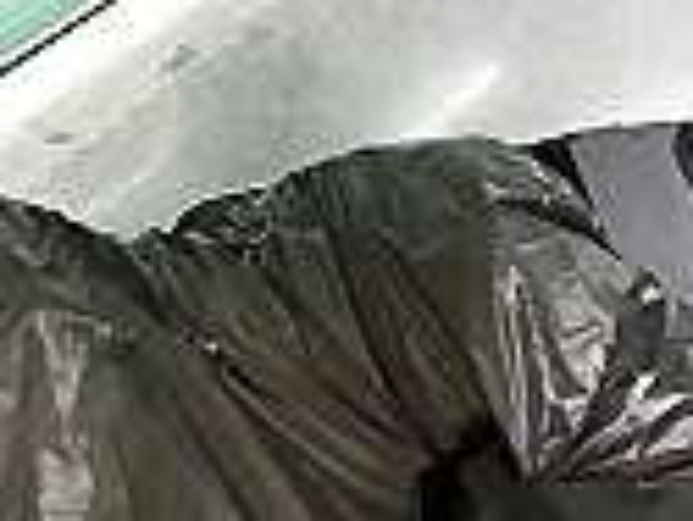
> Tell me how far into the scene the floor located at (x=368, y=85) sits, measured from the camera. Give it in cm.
82.1 cm
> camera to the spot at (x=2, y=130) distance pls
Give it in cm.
71.4 cm
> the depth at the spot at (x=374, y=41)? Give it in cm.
83.5 cm
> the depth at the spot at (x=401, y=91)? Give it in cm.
83.1 cm
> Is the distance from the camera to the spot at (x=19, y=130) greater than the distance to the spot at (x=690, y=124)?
yes
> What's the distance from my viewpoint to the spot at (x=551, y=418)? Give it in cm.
12.0 cm
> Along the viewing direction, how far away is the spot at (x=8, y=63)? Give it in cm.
70.4 cm
